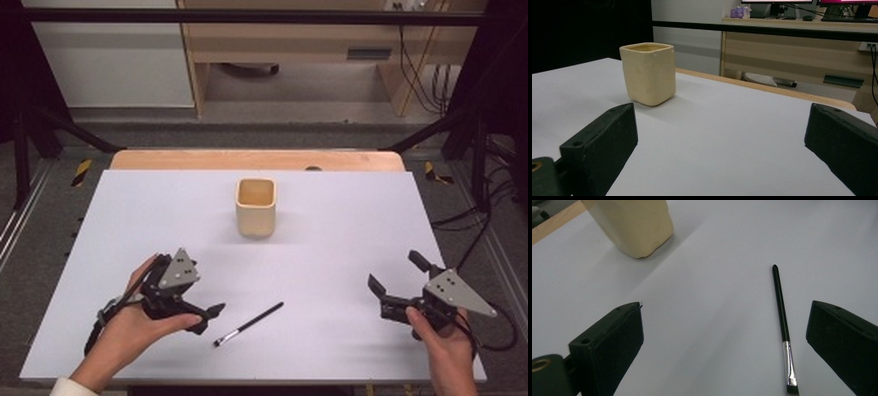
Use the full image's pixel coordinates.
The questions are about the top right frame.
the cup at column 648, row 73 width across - 9.8 cm
